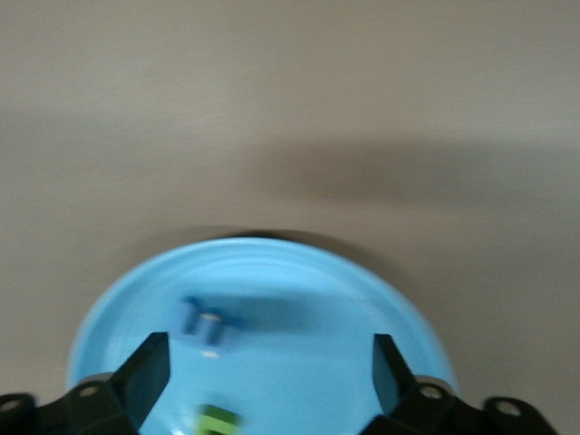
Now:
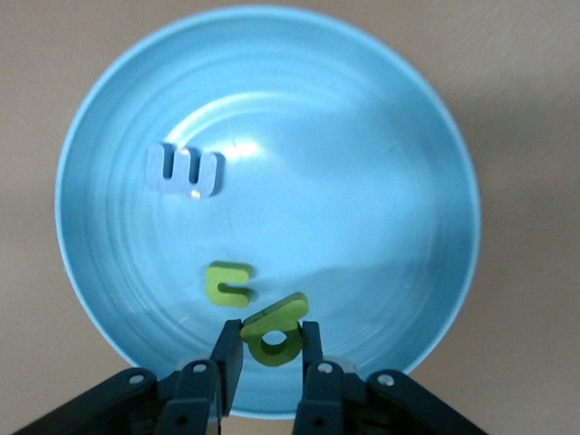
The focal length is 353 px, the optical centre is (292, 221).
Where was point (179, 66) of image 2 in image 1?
[227, 254]
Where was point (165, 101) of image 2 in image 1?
[204, 272]
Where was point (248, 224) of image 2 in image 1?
[247, 384]
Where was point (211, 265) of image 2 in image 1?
[205, 411]
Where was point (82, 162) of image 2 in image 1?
[112, 309]
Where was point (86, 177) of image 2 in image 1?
[111, 319]
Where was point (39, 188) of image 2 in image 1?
[57, 298]
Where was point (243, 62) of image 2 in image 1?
[284, 264]
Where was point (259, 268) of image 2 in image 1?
[246, 421]
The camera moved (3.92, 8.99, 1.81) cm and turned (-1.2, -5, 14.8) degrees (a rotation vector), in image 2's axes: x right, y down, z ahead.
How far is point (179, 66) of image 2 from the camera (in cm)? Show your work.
Same point in image 1: (227, 254)
Lens distortion: small
With the camera's turn undone = (227, 254) rotated by (1.2, 5, -14.8) degrees = (268, 258)
Shift in y = 258 - 66 = 192 px
Pixels from centre = 258 - 221 = 37 px
Depth = (focal length * move down - pixels from centre * move ahead) / shift = (353 * 8.99 - 37 * 1.81) / 192 = (3173.47 - 66.97) / 192 = 3106.5 / 192 = 16.2 cm
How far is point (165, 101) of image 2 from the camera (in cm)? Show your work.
Same point in image 1: (204, 272)
Lens distortion: small
With the camera's turn undone = (204, 272) rotated by (1.2, 5, -14.8) degrees = (251, 280)
Shift in y = 280 - 101 = 179 px
Pixels from centre = 280 - 221 = 59 px
Depth = (focal length * move down - pixels from centre * move ahead) / shift = (353 * 8.99 - 59 * 1.81) / 179 = (3173.47 - 106.79) / 179 = 3066.68 / 179 = 17.1 cm
